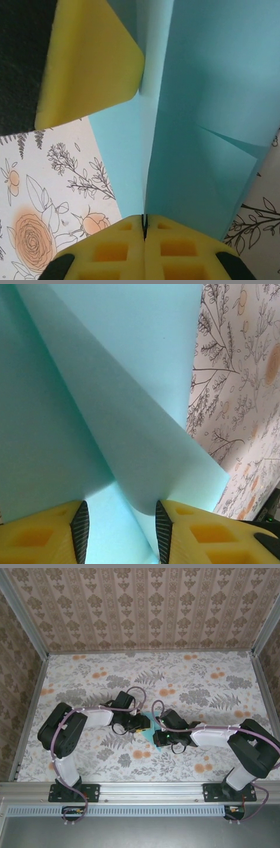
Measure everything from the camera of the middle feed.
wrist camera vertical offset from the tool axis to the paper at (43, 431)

Up: 3.8cm

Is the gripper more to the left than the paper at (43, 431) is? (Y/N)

N

